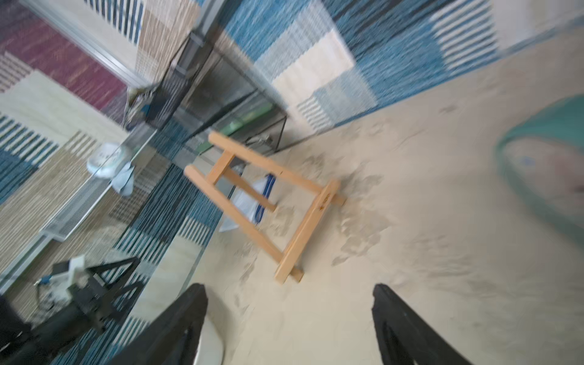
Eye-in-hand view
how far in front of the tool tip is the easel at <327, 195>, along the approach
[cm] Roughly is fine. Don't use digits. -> twenty-six centimetres
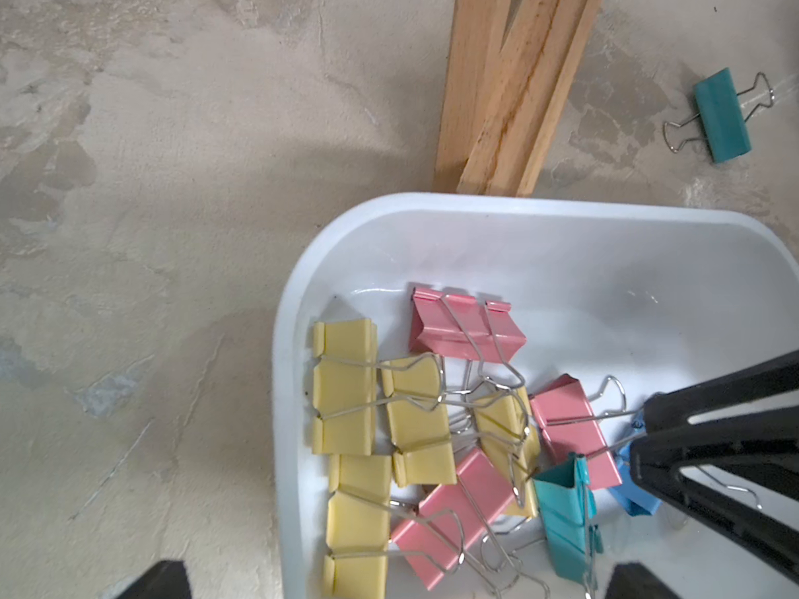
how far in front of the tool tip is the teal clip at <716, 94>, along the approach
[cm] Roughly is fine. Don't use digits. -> twenty-five centimetres
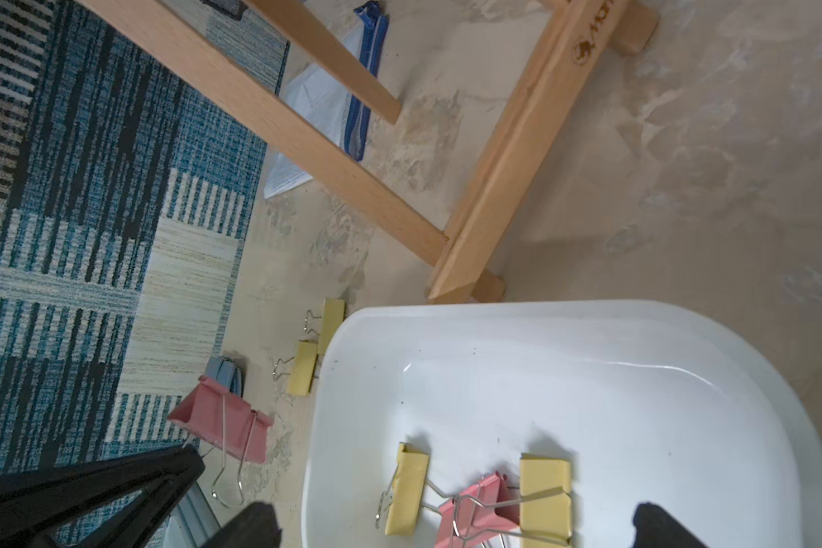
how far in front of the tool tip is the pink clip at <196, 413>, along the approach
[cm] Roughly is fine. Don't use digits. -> nine centimetres
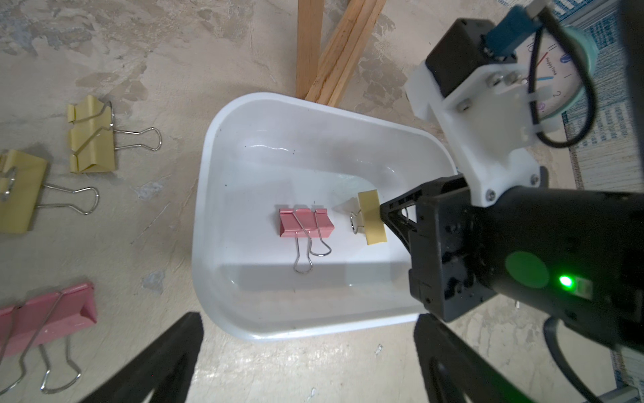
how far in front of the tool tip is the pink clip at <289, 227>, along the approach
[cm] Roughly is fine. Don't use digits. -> eleven centimetres
